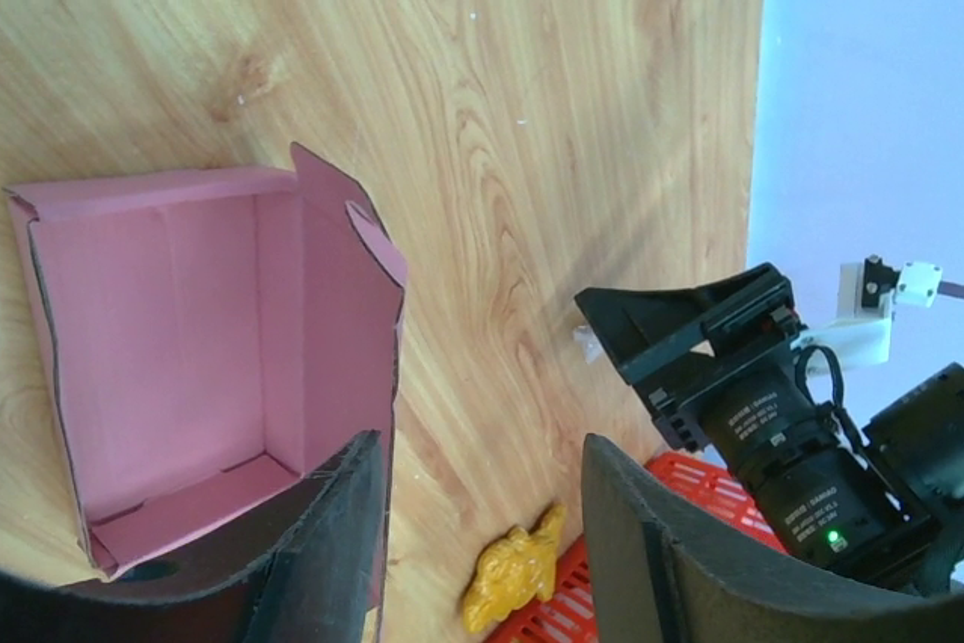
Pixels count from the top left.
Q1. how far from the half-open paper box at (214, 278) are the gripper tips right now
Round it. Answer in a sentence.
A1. The half-open paper box at (214, 278) sits 5 in from the gripper's fingertips.

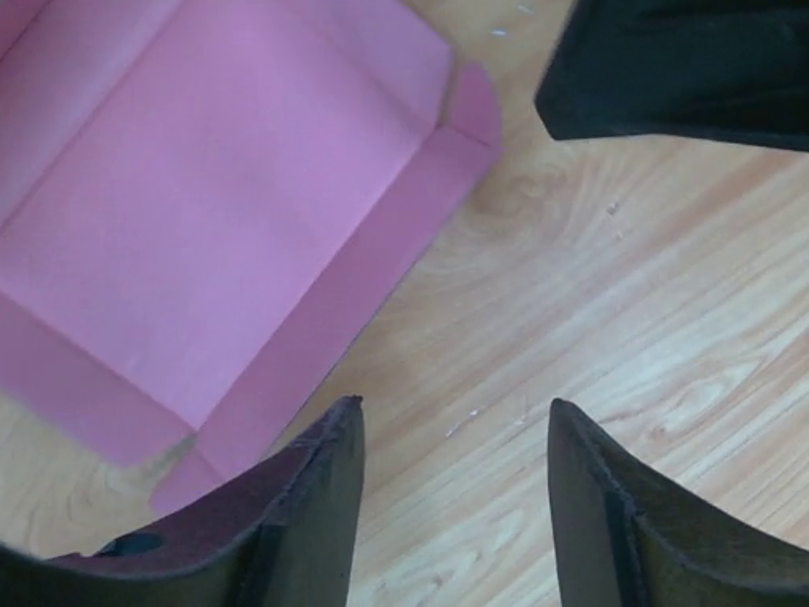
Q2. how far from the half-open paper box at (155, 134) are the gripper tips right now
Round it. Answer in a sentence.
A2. The half-open paper box at (155, 134) sits 5 in from the gripper's fingertips.

